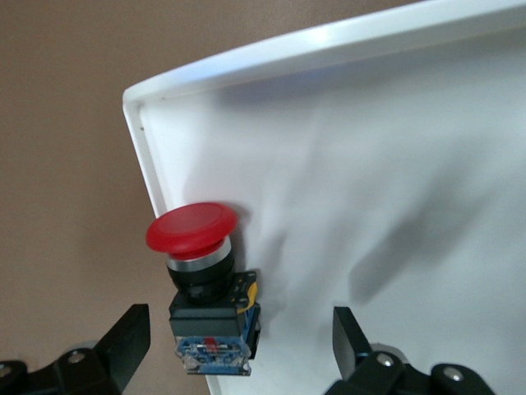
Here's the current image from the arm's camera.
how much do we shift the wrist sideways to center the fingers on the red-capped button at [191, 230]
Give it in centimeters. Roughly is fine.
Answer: 2 centimeters left.
